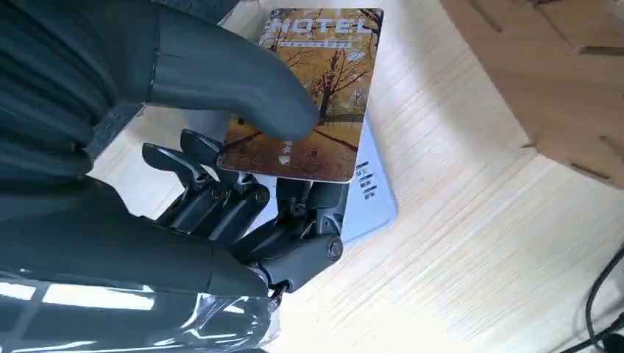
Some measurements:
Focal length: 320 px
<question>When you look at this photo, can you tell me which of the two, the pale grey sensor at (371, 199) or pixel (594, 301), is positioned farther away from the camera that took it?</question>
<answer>Pixel (594, 301).</answer>
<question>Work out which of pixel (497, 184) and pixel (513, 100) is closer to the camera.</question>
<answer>Pixel (513, 100).</answer>
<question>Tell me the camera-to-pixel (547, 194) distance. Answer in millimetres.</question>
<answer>Around 248 millimetres.</answer>
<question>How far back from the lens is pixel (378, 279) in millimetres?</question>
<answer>Around 255 millimetres.</answer>
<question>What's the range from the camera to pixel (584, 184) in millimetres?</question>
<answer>Around 251 millimetres.</answer>
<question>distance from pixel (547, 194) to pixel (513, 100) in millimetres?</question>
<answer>Around 96 millimetres.</answer>
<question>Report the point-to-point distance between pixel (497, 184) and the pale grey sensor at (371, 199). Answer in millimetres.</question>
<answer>Around 100 millimetres.</answer>
